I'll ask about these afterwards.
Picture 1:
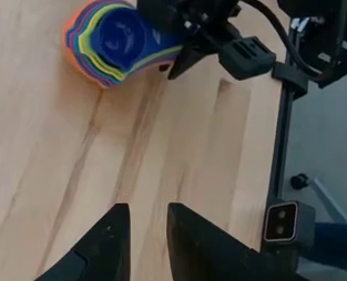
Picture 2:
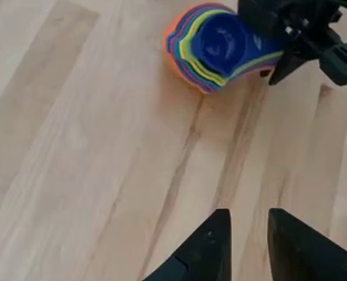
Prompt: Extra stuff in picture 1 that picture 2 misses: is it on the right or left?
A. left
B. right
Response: B

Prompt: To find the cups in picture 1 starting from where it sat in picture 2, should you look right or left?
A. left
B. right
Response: A

